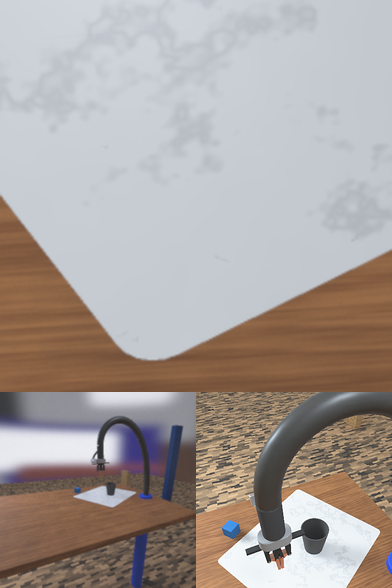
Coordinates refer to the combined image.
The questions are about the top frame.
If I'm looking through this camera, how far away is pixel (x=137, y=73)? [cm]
I'd say 26.9cm.
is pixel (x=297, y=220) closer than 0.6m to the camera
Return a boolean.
true
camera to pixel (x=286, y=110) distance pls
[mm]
282mm.
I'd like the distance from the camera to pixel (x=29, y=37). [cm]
Around 25.9cm.
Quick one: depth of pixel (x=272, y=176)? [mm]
Somewhere near 292mm.
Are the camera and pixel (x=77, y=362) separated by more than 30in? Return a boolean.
false
